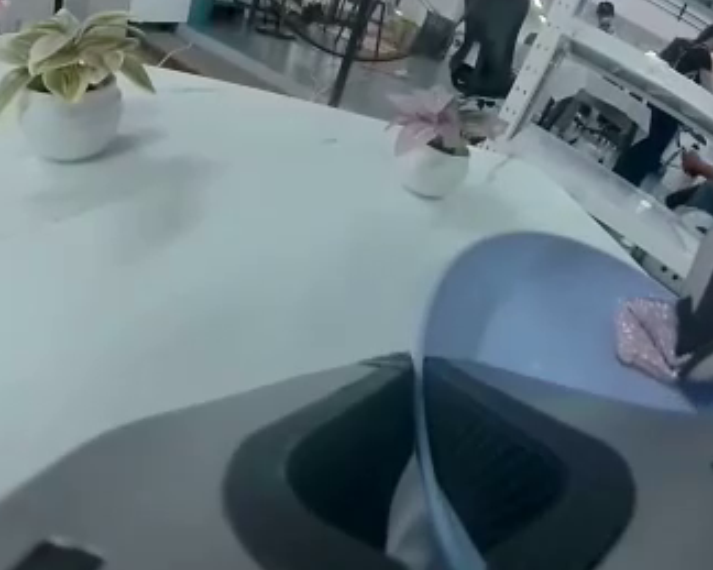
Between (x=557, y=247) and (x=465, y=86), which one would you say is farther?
(x=465, y=86)

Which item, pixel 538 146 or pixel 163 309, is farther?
pixel 538 146

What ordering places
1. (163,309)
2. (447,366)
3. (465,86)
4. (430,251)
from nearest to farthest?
1. (447,366)
2. (163,309)
3. (430,251)
4. (465,86)

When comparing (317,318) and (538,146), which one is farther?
(538,146)

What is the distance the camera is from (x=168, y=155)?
19.4 cm

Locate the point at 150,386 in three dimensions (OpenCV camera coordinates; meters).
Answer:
(-0.070, 0.037, 0.110)

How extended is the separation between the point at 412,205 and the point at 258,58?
2350 millimetres

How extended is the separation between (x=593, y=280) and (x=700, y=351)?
0.261 ft

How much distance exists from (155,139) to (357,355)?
194 millimetres

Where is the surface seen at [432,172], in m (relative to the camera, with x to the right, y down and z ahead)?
(0.055, -0.081, 0.228)

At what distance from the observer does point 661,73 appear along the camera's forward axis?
447 millimetres

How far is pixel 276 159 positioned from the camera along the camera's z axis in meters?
0.23

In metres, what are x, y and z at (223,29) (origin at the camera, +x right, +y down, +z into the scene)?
(-1.226, -2.061, 2.243)

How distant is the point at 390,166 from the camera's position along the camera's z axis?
274mm

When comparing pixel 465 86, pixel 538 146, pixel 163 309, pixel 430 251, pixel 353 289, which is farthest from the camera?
pixel 465 86

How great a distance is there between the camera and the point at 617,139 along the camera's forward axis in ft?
4.76

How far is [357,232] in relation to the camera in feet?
0.66

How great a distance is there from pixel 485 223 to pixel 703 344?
176 millimetres

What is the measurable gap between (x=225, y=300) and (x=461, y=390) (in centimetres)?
10.0

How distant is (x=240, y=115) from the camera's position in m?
0.26

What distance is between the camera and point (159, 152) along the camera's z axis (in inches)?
7.59

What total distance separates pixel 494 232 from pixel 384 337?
0.496 ft

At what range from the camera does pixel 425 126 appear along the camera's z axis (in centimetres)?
19.8
